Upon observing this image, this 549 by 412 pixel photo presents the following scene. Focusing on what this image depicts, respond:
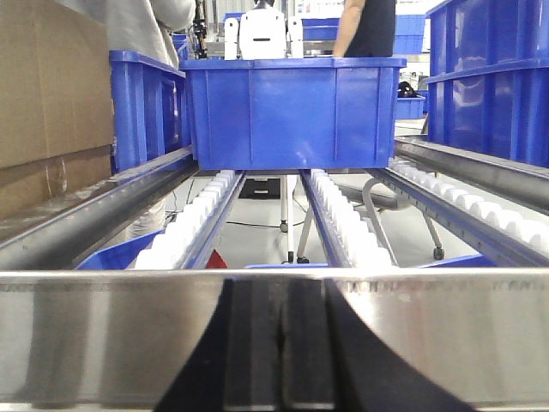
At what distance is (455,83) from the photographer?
84.7 centimetres

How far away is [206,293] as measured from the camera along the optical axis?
20.9 centimetres

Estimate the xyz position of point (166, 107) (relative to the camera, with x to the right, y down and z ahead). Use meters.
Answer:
(-0.202, -0.161, 0.818)

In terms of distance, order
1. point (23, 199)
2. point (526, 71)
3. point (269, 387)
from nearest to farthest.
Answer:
point (269, 387), point (23, 199), point (526, 71)

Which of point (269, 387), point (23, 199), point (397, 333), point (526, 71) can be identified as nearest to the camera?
point (269, 387)

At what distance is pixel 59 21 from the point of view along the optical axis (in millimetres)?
448

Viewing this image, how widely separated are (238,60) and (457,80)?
449 millimetres

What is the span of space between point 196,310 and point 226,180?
1.508ft

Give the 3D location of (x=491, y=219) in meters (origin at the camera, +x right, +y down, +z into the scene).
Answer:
(0.219, 0.027, 0.431)

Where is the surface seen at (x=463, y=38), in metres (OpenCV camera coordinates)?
(0.367, -0.296, 0.831)

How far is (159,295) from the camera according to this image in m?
0.21

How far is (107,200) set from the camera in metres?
0.45

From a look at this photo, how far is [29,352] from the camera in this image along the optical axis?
20.5 cm

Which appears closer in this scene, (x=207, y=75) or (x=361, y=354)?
(x=361, y=354)

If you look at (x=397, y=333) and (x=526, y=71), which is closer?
(x=397, y=333)

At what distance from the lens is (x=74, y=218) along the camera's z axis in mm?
388

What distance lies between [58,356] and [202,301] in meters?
0.07

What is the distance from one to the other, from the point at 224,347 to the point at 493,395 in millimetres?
183

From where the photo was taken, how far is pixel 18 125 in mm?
385

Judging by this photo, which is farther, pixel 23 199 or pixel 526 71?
pixel 526 71

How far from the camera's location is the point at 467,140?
83.0 centimetres

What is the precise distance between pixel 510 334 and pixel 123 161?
0.57 m

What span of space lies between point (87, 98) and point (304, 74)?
12.78 inches
